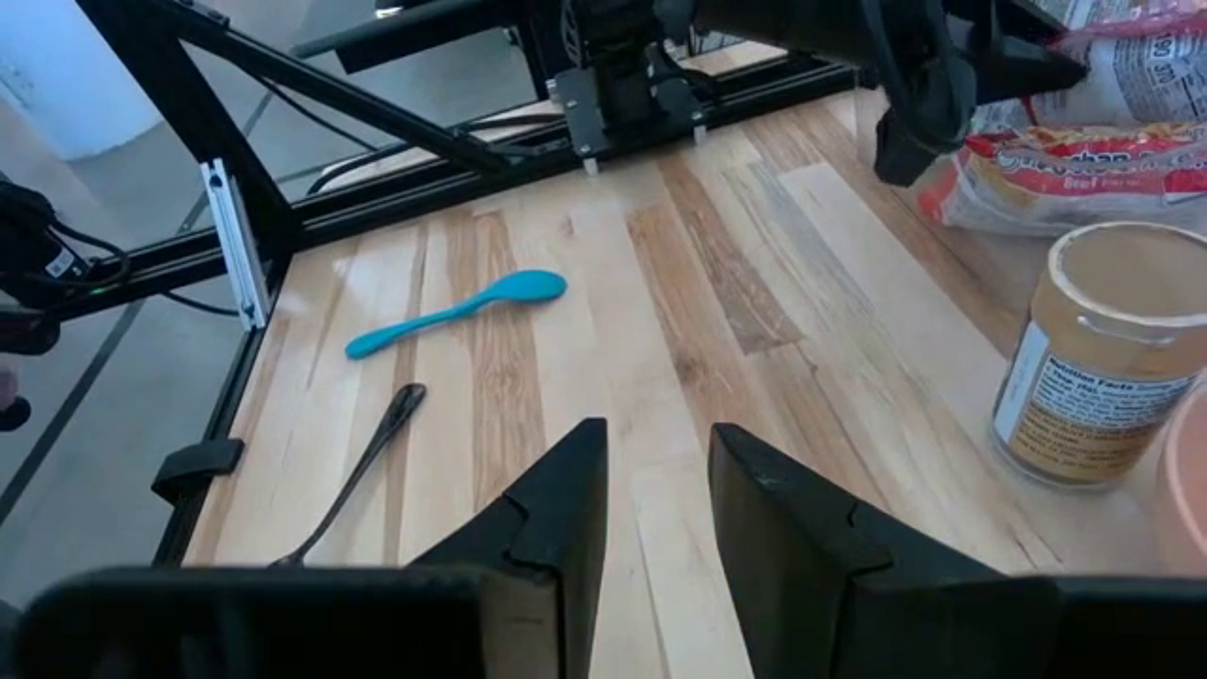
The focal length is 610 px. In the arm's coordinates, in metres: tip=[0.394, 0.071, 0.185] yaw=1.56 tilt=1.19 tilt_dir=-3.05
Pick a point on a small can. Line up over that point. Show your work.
Small can: at (1107, 364)
Going straight down, the gripper lands: below the image
Gap right in the image ≈ 0.152 m
Gap up in the image ≈ 0.091 m
Image right, in the arm's axes = (cos(yaw), sin(yaw)) = (cos(1.56), sin(1.56)) = (0.011, 1.000)
Image up, in the arm's axes = (-sin(yaw), cos(yaw)) = (-1.000, 0.011)
Move = gap right × image right + gap up × image up = 0.152 × (0.011, 1.000) + 0.091 × (-1.000, 0.011) = (-0.089, 0.153) m
Target = tip + move = (0.394, 0.071) + (-0.089, 0.153) = (0.305, 0.224) m
Distance to move = √((-0.089)² + 0.153²) = 0.177 m
Already lined up (within 0.02 m)? 0.177 ≥ 0.02, so no
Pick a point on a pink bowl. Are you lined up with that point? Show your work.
Pink bowl: at (1179, 512)
Going straight down, the gripper lands: below the image
Gap right in the image ≈ 0.151 m
Gap up in the image ≈ 0.041 m
Image right, in the arm's axes = (cos(yaw), sin(yaw)) = (cos(1.56), sin(1.56)) = (0.011, 1.000)
Image up, in the arm's axes = (-sin(yaw), cos(yaw)) = (-1.000, 0.011)
Move = gap right × image right + gap up × image up = 0.151 × (0.011, 1.000) + 0.041 × (-1.000, 0.011) = (-0.039, 0.151) m
Target = tip + move = (0.394, 0.071) + (-0.039, 0.151) = (0.355, 0.222) m
Distance to move = √((-0.039)² + 0.151²) = 0.156 m
Lined up (within 0.02 m)? 0.156 ≥ 0.02, so no
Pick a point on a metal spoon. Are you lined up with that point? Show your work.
Metal spoon: at (408, 397)
Going straight down, the gripper lands: below the image
Gap right in the image ≈ -0.194 m
Gap up in the image ≈ 0.213 m
Image right, in the arm's axes = (cos(yaw), sin(yaw)) = (cos(1.56), sin(1.56)) = (0.011, 1.000)
Image up, in the arm's axes = (-sin(yaw), cos(yaw)) = (-1.000, 0.011)
Move = gap right × image right + gap up × image up = -0.194 × (0.011, 1.000) + 0.213 × (-1.000, 0.011) = (-0.215, -0.192) m
Target = tip + move = (0.394, 0.071) + (-0.215, -0.192) = (0.179, -0.121) m
Distance to move = √((-0.215)² + (-0.192)²) = 0.288 m
Lined up (within 0.02 m)? 0.288 ≥ 0.02, so no
